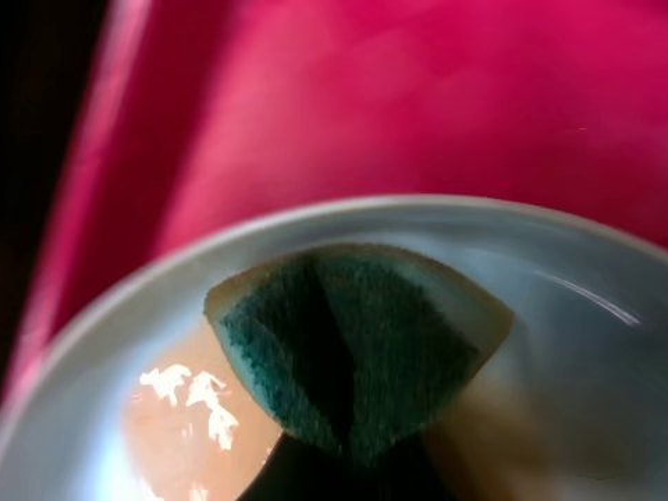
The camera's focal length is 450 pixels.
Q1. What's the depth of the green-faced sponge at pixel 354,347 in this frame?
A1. approx. 0.073m

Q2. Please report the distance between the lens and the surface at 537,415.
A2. approx. 0.096m

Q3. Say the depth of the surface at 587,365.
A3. approx. 0.093m

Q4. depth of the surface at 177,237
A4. approx. 0.100m

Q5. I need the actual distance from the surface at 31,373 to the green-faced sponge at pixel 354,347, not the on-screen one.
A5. approx. 0.070m

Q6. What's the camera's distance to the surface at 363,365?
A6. approx. 0.072m

